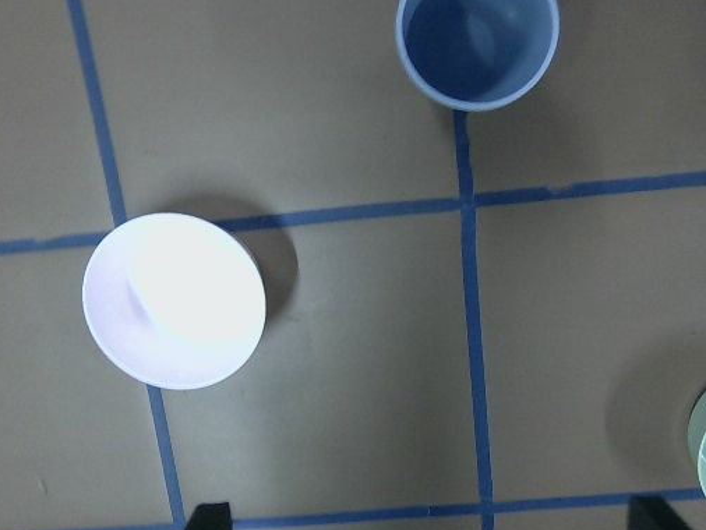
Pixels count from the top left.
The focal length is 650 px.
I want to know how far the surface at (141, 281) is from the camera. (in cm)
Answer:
Roughly 46 cm from the viewpoint.
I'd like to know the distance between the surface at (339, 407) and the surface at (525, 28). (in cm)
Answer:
About 28 cm, straight-line.
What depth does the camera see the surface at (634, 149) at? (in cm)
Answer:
Roughly 42 cm from the viewpoint.
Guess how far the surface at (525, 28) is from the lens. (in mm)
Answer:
That's 357 mm.
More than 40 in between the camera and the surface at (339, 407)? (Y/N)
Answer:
N
